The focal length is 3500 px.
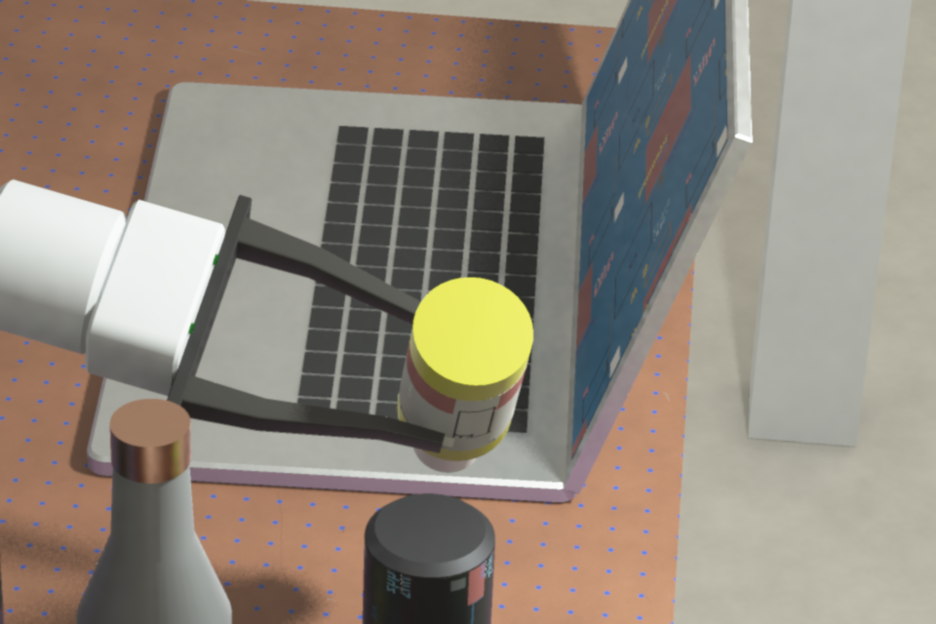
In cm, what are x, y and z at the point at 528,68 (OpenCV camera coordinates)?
(3.4, -13.7, 196.8)

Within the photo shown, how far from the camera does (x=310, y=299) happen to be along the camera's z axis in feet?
5.758

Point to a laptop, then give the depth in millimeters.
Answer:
[446, 212], 1823 millimeters

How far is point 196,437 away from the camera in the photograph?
165.9cm

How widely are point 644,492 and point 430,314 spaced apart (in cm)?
26.6

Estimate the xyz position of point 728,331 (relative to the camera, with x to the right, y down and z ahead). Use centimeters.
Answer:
(23.5, 1.8, 315.7)

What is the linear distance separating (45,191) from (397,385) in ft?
0.933

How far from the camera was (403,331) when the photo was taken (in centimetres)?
173.4

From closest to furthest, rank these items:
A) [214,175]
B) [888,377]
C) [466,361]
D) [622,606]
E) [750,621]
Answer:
[466,361], [622,606], [214,175], [750,621], [888,377]

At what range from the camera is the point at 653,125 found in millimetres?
1702

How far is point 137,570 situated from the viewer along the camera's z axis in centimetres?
132.4

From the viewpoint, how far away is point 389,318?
5.717 feet

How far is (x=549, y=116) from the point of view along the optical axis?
74.99 inches

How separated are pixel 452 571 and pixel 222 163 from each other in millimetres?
508

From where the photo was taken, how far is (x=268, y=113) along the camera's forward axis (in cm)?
189.7

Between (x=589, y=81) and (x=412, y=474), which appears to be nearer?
(x=412, y=474)

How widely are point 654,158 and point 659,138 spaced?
0.010 meters

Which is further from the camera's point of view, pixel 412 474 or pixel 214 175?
pixel 214 175
